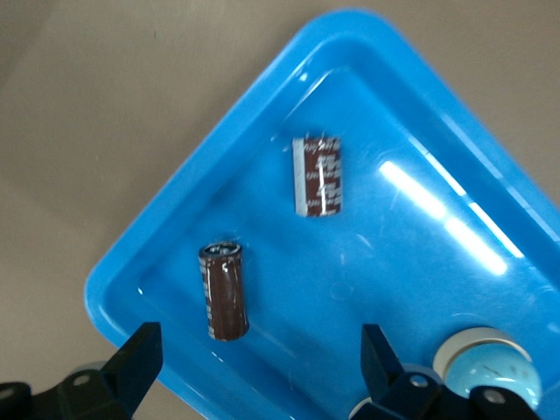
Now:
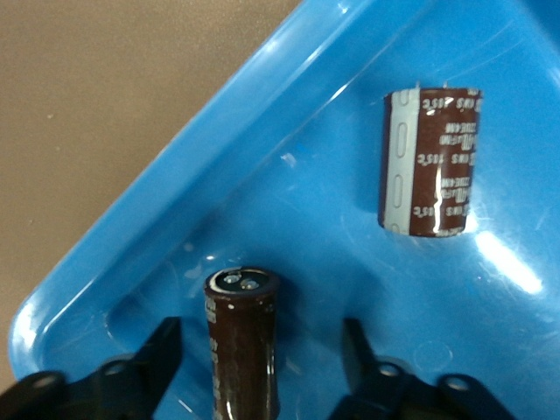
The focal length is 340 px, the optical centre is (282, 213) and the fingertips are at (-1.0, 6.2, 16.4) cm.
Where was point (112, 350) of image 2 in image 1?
[143, 302]
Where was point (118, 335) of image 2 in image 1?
[146, 291]
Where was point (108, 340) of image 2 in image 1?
[140, 296]
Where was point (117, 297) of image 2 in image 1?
[145, 267]
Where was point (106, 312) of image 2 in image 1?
[137, 278]
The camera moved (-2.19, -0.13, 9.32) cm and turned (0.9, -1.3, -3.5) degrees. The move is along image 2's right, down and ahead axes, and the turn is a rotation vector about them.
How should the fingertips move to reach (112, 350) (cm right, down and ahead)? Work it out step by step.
In image 1: (143, 302)
Lens distortion: small
Without the rotation = (143, 302) rotated by (-0.9, 1.3, 3.5) degrees = (146, 298)
Shift in y = 298 - 350 = -52 px
Pixels from centre = 298 - 213 = 85 px
Depth = (focal length × move down - pixels from centre × move ahead) / shift = (340 × (-0.13) - 85 × 9.32) / (-52) = (-44.2 - 792.2) / (-52) = -836.4 / (-52) = 16.1 cm
Right of the camera ≈ -8.2 cm
Down from the camera ≈ 6.5 cm
From the fingertips = (right, down, depth) - fingertips = (-8.2, 6.5, 16.1) - (-1.0, 6.2, 16.4) = (-7.2, 0.3, -0.3) cm
If I closed now, would that point be between the fingertips? no
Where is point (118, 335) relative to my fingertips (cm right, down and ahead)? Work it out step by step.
In image 1: (146, 291)
Lens distortion: small
Without the rotation = (146, 291) rotated by (-0.9, 1.3, 3.5) degrees = (150, 288)
Shift in y = 288 - 335 = -47 px
Pixels from centre = 288 - 213 = 75 px
Depth = (focal length × move down - pixels from centre × move ahead) / shift = (340 × (-0.13) - 75 × 9.32) / (-47) = (-44.2 - 699) / (-47) = -743.2 / (-47) = 15.8 cm
Right of the camera = (x - centre x) × depth / focal length = (118 - 282) × 15.8 / 340 = -7.6 cm
Down from the camera = (y - centre y) × depth / focal length = (335 - 213) × 15.8 / 340 = 5.7 cm
From the fingertips = (right, down, depth) - fingertips = (-7.6, 5.7, 15.8) - (-1.0, 6.2, 16.4) = (-6.6, -0.5, -0.6) cm
If I closed now, would that point be between the fingertips? no
